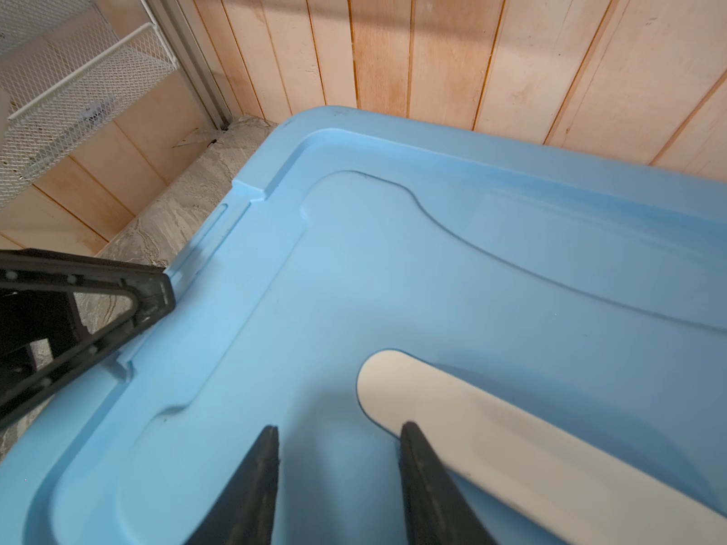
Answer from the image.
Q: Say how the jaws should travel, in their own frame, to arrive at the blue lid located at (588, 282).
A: 8.9 cm right, 3.5 cm up, 3.0 cm forward
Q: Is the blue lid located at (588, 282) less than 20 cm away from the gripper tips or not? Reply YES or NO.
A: YES
